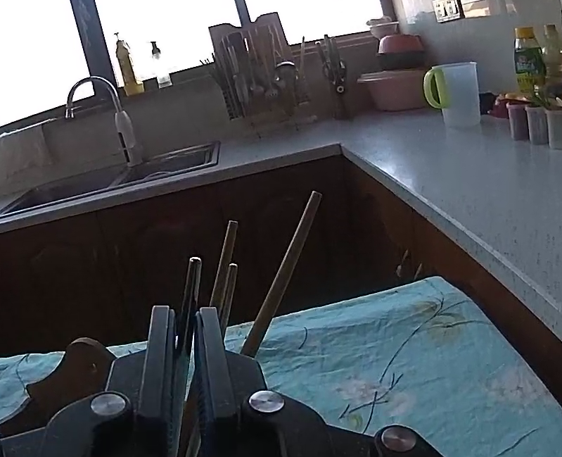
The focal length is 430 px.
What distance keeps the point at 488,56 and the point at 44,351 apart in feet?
5.63

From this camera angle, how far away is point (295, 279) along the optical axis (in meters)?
1.27

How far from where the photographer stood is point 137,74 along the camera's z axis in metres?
1.56

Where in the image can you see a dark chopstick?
(192, 287)

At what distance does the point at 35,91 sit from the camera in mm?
1659

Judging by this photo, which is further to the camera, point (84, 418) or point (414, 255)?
point (414, 255)

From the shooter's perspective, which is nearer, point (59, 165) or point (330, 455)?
point (330, 455)

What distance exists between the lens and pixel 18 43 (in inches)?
62.04

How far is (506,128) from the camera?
0.96 meters

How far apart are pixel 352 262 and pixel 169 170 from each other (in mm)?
624

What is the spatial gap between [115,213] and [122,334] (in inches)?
15.82

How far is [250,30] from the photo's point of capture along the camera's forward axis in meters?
1.39

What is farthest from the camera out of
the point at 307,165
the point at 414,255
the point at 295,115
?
the point at 295,115

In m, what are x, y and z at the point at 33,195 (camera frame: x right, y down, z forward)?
(-0.927, -0.121, 1.443)

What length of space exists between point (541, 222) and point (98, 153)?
1547 mm

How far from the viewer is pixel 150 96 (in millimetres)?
1559

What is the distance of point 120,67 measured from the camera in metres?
1.50

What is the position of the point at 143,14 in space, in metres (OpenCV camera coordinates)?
(-0.546, -0.912, 1.612)
